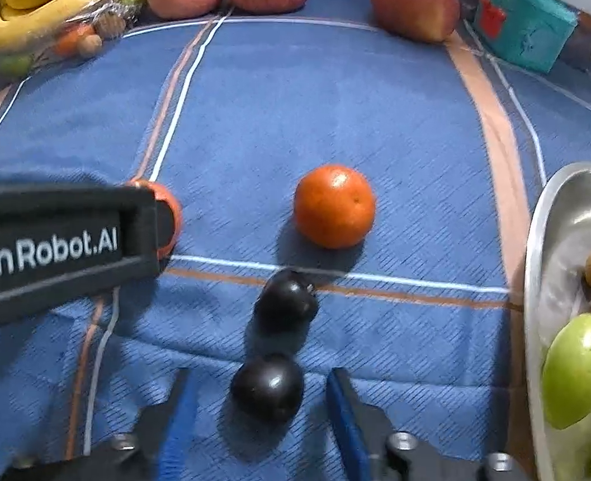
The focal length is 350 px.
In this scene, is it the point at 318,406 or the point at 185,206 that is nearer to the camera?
the point at 318,406

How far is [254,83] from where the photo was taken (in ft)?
0.689

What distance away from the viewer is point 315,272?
15.4cm

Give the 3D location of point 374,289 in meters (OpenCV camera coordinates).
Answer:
(0.036, 0.021, 0.151)

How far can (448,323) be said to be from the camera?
0.470ft

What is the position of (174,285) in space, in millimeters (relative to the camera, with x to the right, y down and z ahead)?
(-55, 20, 149)

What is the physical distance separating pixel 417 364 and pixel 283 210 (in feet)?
0.312

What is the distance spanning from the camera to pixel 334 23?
25.5 centimetres

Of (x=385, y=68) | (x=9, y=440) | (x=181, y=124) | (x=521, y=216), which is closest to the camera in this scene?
(x=9, y=440)

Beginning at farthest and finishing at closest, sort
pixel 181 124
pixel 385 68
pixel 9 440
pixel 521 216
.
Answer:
pixel 385 68 > pixel 181 124 > pixel 521 216 > pixel 9 440

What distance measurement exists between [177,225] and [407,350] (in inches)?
4.57

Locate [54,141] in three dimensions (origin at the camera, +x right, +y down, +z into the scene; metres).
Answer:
(-0.169, -0.079, 0.196)

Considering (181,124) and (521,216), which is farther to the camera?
(181,124)

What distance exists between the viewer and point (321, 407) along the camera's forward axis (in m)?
0.127

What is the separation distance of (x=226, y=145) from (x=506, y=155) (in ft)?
0.564

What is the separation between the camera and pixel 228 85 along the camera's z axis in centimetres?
21.0

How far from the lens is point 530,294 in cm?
11.8

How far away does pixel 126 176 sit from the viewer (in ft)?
0.587

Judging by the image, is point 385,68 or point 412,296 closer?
point 412,296

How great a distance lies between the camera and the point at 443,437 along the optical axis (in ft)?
0.393

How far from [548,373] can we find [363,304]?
0.319ft

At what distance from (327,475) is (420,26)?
1.006 feet

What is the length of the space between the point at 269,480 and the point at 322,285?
87 mm
